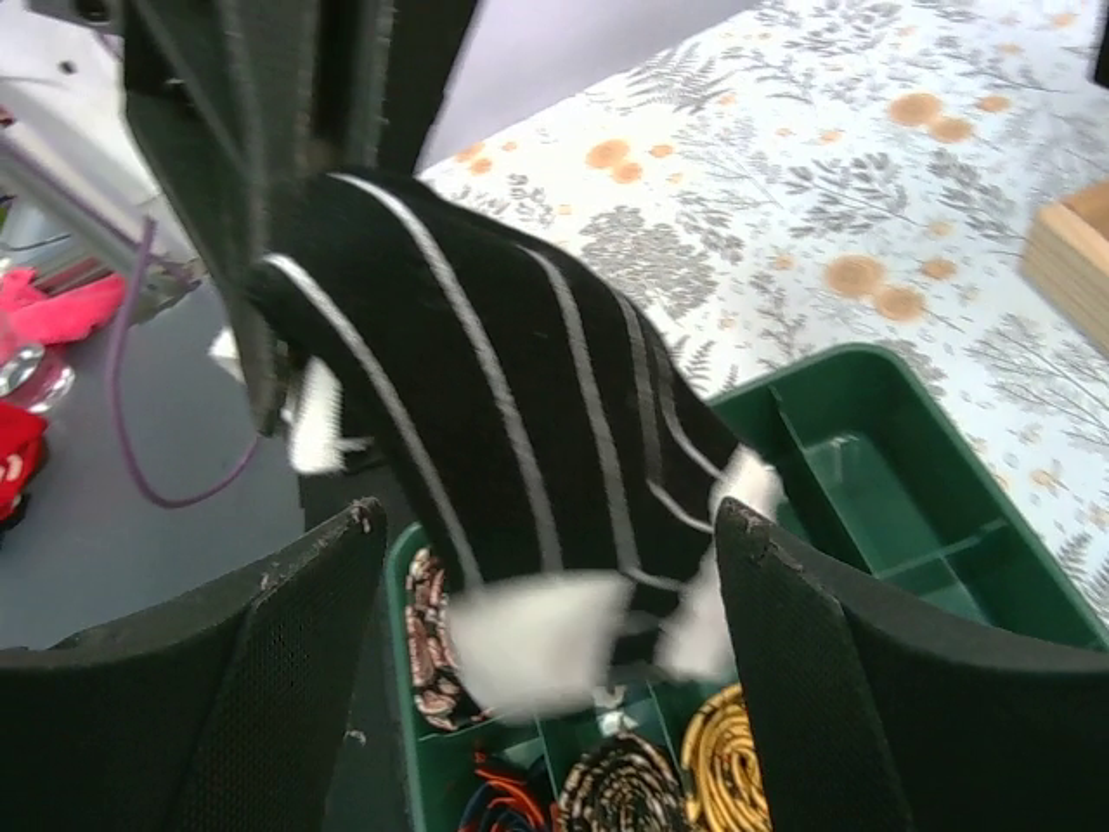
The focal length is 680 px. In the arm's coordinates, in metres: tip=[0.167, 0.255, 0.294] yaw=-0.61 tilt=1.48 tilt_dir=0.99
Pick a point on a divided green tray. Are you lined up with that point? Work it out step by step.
Divided green tray: pixel (891, 494)
Where the gripper would land, going straight down: (548, 511)
Gap right in the image ≈ 0.117 m
Gap up in the image ≈ 0.122 m
Image right, in the arm's axes = (cos(yaw), sin(yaw)) = (cos(-0.61), sin(-0.61)) = (0.820, -0.573)
Image up, in the arm's axes = (-sin(yaw), cos(yaw)) = (0.573, 0.820)
Move = gap right × image right + gap up × image up = 0.117 × (0.820, -0.573) + 0.122 × (0.573, 0.820) = (0.166, 0.033) m
Goal = tip + move = (0.167, 0.255) + (0.166, 0.033) = (0.333, 0.288) m
Distance to move = √(0.166² + 0.033²) = 0.169 m
Lined up (within 0.02 m)? 0.169 ≥ 0.02, so no
